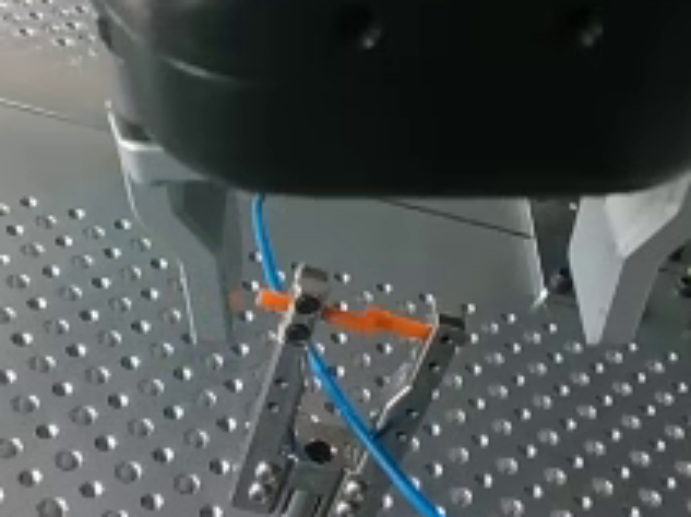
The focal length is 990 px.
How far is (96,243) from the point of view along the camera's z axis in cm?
41.8

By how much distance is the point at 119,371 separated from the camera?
36.8 cm

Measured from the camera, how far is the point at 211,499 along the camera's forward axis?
0.336m

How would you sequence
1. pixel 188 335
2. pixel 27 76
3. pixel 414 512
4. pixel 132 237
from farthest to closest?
pixel 27 76 → pixel 132 237 → pixel 188 335 → pixel 414 512

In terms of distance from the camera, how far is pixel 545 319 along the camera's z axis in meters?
0.464

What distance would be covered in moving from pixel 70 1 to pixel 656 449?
39.5cm

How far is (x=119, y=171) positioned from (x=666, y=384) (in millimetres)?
268

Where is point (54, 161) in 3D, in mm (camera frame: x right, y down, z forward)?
(-133, -44, 454)

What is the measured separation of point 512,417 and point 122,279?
169 mm

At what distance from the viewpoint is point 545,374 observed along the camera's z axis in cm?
43.3

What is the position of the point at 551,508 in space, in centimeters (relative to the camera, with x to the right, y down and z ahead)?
(7.8, 9.4, 37.4)

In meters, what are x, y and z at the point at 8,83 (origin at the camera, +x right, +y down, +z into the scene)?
(-0.166, -0.086, 0.491)

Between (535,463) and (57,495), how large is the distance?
0.182 metres

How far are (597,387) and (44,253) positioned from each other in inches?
9.54

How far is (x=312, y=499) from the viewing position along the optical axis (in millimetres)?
209

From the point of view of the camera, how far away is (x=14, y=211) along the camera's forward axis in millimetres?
420

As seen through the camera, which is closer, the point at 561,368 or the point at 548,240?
the point at 561,368

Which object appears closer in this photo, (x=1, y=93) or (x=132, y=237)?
(x=132, y=237)

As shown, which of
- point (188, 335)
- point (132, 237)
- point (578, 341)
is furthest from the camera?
point (578, 341)

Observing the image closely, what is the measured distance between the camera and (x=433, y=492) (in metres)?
0.365

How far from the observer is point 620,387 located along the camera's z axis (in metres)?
0.444

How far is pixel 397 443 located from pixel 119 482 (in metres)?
0.164

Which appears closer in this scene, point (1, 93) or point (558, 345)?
point (558, 345)
